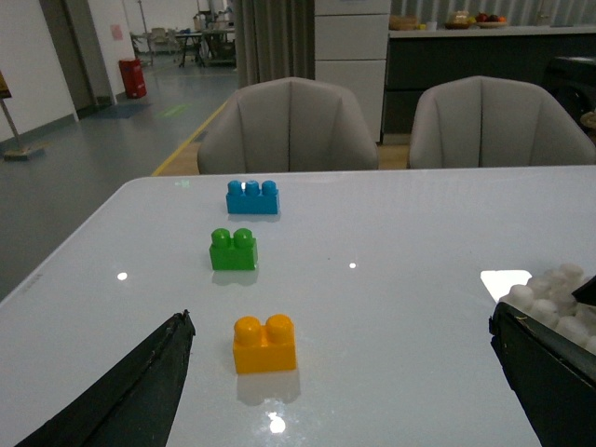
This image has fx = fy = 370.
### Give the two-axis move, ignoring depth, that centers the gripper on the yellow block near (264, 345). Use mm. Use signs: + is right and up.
[-41, -218]

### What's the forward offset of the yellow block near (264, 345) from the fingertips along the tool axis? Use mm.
188

